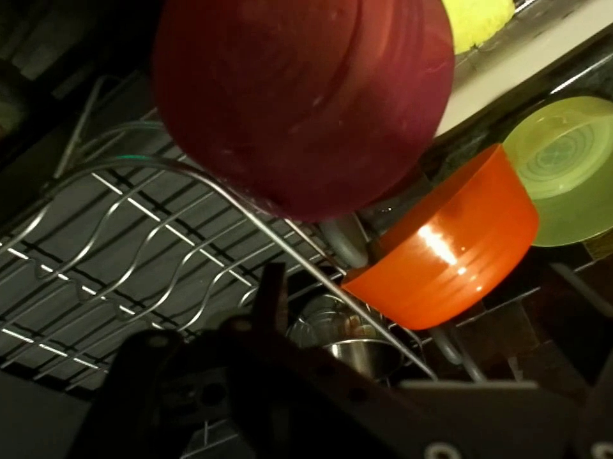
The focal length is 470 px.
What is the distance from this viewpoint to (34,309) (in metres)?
0.367

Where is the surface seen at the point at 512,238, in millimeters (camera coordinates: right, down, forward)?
(101, 5, 227)

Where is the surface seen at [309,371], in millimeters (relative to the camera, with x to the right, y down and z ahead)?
(1, 28, 91)

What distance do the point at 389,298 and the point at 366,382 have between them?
0.152m

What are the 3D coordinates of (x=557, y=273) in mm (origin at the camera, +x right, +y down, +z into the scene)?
(79, 14, 144)

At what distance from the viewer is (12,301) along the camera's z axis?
35.8cm

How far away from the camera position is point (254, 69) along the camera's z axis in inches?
5.80

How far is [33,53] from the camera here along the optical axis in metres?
0.276

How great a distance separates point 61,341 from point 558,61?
0.446 metres

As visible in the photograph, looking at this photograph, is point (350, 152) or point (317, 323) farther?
point (317, 323)

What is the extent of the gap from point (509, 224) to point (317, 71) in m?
0.137

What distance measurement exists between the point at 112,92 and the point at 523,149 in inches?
10.43

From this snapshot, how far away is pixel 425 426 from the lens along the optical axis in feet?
0.239

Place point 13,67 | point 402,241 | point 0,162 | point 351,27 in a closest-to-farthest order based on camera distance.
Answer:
point 351,27 < point 402,241 < point 13,67 < point 0,162

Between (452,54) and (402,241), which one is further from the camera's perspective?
(402,241)

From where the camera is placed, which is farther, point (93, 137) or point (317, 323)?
point (317, 323)

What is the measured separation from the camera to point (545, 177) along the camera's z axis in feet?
1.228

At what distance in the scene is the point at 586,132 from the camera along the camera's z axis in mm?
344

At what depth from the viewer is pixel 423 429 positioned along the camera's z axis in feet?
0.237

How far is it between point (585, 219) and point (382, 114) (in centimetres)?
30.7

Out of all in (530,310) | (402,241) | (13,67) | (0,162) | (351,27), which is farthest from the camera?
(530,310)

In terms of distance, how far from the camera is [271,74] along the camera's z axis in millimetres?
146

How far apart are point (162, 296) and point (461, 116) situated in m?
0.272
